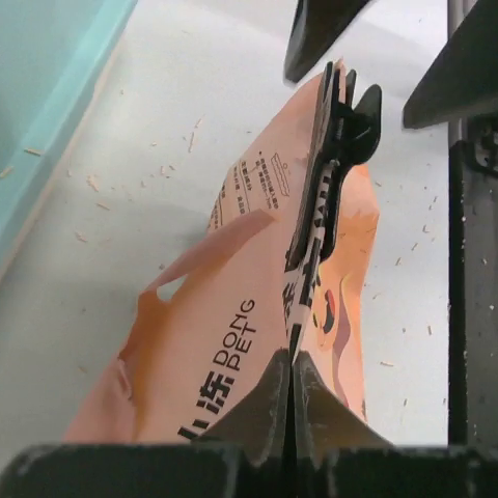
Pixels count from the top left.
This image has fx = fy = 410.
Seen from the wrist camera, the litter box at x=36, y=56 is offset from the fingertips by 13 centimeters to the left.
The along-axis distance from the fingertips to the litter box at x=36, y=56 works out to 12 centimeters.
